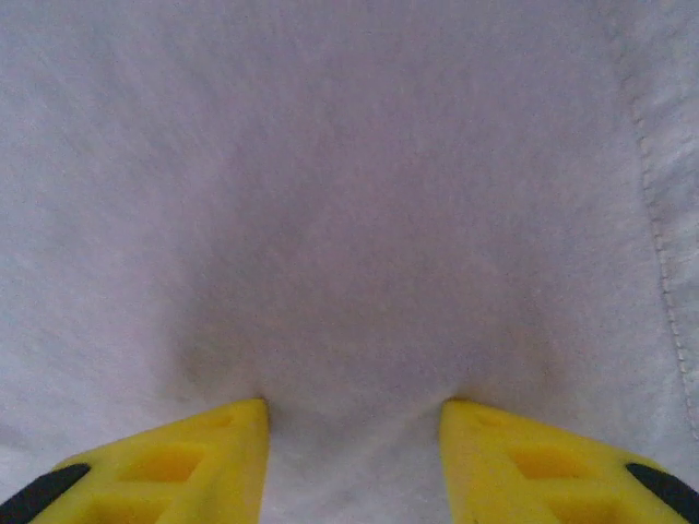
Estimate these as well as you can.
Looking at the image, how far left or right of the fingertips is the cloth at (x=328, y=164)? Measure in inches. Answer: left by 0.2 inches
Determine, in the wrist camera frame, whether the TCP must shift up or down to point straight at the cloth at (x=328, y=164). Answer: up
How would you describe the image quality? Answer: Dim, soft and a bit grainy
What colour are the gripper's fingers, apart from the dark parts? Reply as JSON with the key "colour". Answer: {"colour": "yellow"}
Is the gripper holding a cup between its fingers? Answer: No, there is no cup between the fingers.
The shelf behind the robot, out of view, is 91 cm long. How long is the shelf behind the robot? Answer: 91 cm
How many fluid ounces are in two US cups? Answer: 16 fluid ounces
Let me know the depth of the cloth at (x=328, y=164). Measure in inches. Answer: 2.8 inches
